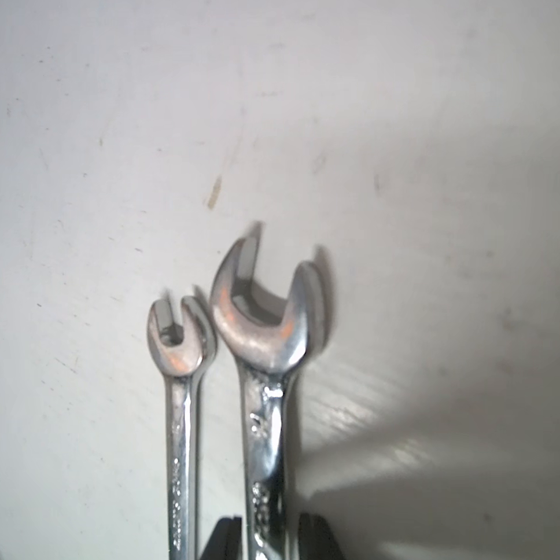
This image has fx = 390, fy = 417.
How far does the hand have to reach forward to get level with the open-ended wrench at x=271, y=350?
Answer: 0.008 m
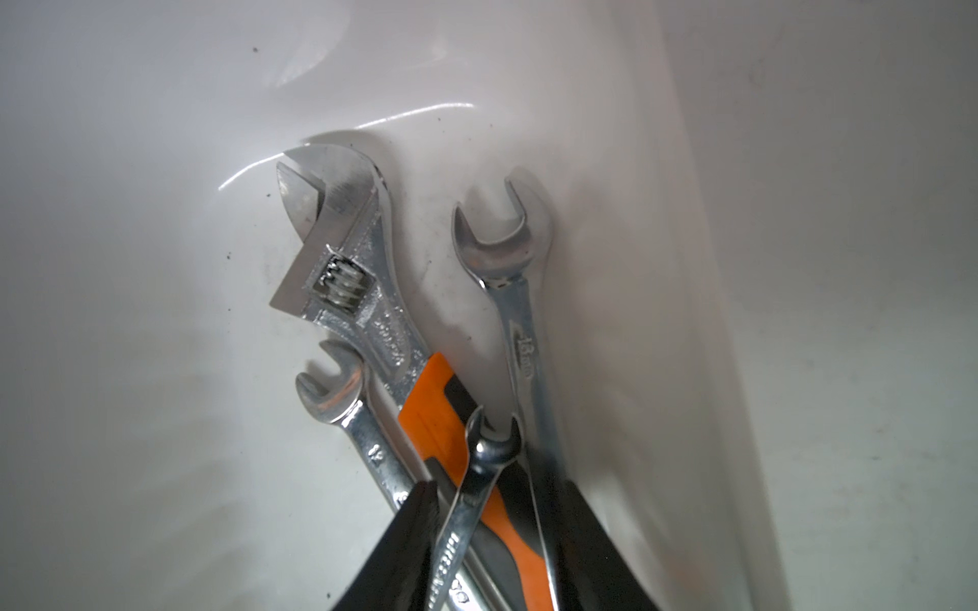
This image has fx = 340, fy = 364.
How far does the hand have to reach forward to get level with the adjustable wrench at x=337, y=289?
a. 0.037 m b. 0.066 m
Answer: a
